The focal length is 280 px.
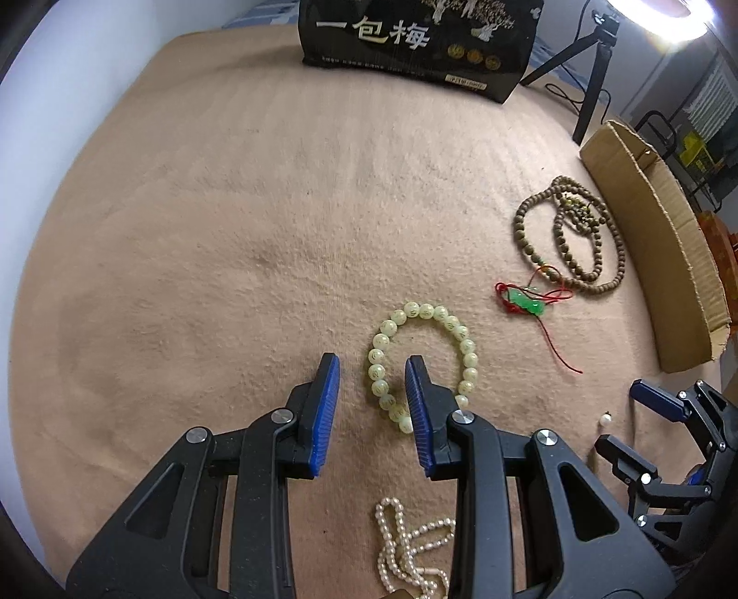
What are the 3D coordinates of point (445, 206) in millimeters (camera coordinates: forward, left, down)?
(169, -48, -53)

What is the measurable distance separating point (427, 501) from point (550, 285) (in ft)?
0.481

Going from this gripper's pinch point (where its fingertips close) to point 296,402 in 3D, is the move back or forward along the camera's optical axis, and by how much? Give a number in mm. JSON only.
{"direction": "back", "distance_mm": 42}

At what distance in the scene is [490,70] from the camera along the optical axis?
0.685ft

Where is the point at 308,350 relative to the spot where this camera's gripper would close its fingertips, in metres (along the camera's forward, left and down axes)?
(-0.002, 0.028, -0.007)

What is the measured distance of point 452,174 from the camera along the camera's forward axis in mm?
181

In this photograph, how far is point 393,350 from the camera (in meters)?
0.134

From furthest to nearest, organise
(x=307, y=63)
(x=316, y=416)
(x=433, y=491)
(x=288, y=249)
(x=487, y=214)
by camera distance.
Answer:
(x=307, y=63)
(x=487, y=214)
(x=288, y=249)
(x=433, y=491)
(x=316, y=416)

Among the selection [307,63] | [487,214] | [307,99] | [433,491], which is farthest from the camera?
[307,63]

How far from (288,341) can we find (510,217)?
0.161m

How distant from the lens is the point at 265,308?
13.2cm

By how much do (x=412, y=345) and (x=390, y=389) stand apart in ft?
0.077

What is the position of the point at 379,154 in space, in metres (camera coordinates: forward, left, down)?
(0.179, -0.007, -0.093)

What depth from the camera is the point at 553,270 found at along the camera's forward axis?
0.161 m

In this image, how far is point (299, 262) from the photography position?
0.469 feet

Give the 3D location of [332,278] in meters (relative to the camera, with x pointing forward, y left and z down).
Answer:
(0.142, 0.019, -0.006)

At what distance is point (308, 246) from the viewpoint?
14.7cm

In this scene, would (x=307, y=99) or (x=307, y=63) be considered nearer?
(x=307, y=99)

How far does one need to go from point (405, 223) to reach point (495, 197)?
7.6 cm

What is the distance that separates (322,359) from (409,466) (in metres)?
0.067

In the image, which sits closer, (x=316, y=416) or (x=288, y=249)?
(x=316, y=416)

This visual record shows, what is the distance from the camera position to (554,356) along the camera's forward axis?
0.141m

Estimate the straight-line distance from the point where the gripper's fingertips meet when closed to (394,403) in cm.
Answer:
2.2

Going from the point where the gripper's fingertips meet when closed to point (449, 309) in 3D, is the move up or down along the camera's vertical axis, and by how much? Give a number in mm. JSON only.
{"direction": "up", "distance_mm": 25}

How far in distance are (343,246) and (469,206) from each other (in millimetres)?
88

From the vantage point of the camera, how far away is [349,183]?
16.6cm

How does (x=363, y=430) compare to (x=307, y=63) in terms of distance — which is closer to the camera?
(x=363, y=430)
